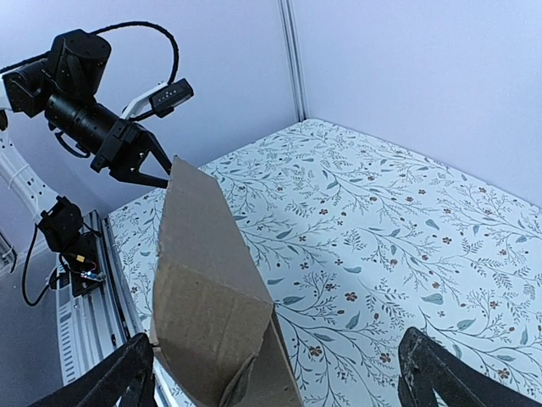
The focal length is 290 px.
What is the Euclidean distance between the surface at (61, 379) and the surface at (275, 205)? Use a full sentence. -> Measured point to point, the surface at (61, 379) and the surface at (275, 205) are 51.6 cm apart.
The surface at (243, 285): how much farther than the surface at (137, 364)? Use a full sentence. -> Relative to the surface at (137, 364), the surface at (243, 285) is further back by 3.5 cm.
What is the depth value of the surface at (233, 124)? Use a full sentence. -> Looking through the camera, the surface at (233, 124) is about 85.4 cm away.
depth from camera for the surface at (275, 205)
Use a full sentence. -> From the viewpoint of this photo, the surface at (275, 205) is 58.9 cm away.
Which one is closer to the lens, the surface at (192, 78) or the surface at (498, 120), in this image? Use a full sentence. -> Between the surface at (192, 78) and the surface at (498, 120), the one that comes first in depth is the surface at (498, 120).
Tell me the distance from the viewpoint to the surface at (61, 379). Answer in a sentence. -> The camera's distance to the surface at (61, 379) comes out to 31.0 cm.
